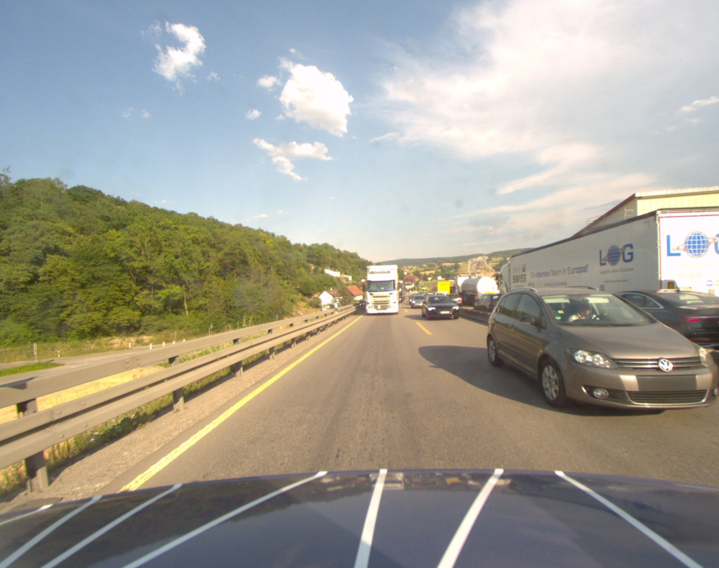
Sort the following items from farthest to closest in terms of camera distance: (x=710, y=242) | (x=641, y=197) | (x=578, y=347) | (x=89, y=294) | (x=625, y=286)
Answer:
(x=89, y=294), (x=641, y=197), (x=625, y=286), (x=710, y=242), (x=578, y=347)

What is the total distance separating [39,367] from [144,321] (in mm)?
22210

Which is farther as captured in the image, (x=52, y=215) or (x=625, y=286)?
(x=52, y=215)

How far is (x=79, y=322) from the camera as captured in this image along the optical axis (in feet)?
203

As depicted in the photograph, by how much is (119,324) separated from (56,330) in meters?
11.5

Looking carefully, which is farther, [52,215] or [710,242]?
[52,215]

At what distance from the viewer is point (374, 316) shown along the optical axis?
26490 millimetres

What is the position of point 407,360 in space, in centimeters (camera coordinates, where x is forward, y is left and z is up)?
(830, -125, -191)

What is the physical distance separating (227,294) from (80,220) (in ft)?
96.5

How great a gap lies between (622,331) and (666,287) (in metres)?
7.78

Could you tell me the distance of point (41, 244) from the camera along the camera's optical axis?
207ft

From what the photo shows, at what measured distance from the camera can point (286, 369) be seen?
7885mm

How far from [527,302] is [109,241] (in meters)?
76.6

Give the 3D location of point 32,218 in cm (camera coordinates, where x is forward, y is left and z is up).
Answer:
(6674, 5796, 1145)

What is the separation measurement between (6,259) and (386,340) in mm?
81087

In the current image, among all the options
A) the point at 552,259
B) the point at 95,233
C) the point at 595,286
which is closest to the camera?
the point at 595,286

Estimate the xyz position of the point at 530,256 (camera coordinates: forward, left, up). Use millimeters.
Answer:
(20150, -10551, 1622)

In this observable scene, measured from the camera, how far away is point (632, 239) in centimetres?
1132

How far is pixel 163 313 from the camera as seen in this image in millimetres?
75379

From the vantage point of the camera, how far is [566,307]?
564 cm

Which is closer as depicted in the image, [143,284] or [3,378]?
[3,378]

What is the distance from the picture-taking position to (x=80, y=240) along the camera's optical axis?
6718 cm

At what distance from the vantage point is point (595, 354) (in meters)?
4.06
